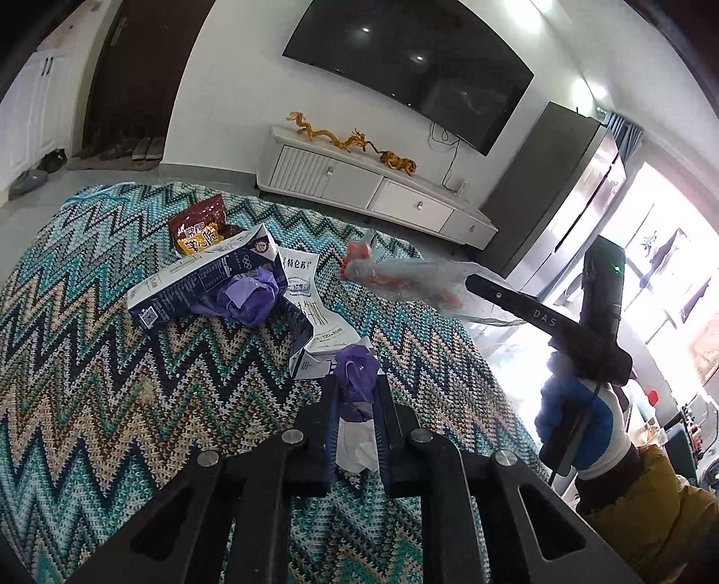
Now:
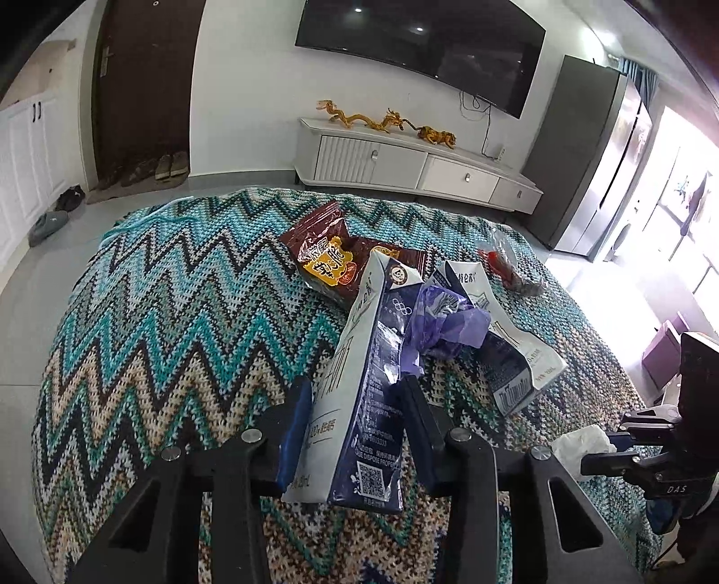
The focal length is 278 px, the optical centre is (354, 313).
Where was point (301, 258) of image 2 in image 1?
[178, 236]
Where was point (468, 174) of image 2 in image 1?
[420, 202]
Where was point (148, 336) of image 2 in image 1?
[72, 270]
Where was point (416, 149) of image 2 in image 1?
[372, 171]
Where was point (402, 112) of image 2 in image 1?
[367, 134]
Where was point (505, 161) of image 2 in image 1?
[464, 195]
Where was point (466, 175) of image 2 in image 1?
[419, 203]
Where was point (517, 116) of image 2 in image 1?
[485, 153]
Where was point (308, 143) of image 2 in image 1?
[271, 151]
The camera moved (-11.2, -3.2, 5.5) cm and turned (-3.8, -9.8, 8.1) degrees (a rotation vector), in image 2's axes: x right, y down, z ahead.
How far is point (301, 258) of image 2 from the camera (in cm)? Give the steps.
In image 1: (178, 236)
Lens distortion: too large to triangulate
Depth by eye ~ 20.2 cm
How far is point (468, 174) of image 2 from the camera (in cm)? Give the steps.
In image 1: (420, 202)
Lens distortion: too large to triangulate
Depth by eye ~ 141.9 cm
